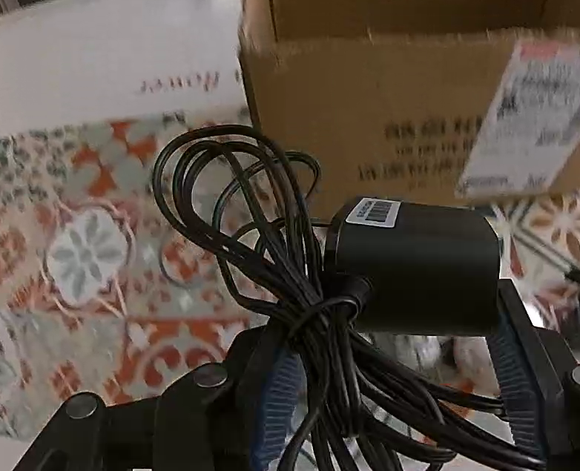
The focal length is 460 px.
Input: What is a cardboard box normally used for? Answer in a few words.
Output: Packing and storing things
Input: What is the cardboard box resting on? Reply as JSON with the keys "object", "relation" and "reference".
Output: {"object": "cardboard box", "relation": "on", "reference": "patterned surface"}
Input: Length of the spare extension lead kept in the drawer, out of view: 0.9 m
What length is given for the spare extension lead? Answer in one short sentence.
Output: The spare extension lead is 0.9 m long.
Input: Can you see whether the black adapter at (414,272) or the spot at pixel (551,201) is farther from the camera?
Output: The spot at pixel (551,201)
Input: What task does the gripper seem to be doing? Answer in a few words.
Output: Handling a bundled black cable
